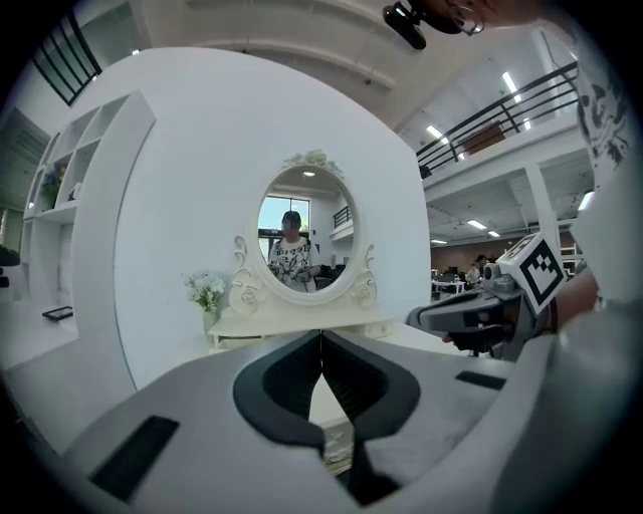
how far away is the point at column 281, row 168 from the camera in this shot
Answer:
601 mm
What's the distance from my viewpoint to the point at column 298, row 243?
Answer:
660 mm
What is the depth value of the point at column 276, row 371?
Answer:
63 mm
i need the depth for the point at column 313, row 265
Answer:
676 mm
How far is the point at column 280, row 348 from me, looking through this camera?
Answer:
78 mm
